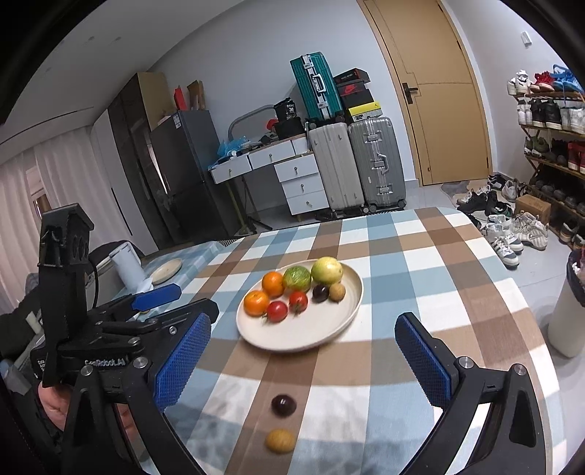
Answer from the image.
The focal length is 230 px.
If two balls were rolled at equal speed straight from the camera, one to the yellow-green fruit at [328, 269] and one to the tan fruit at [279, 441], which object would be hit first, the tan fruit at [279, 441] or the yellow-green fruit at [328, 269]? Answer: the tan fruit
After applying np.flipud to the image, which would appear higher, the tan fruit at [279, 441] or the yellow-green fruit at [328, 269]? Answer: the tan fruit
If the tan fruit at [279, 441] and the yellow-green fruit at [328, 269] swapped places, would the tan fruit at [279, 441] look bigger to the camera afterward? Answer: no
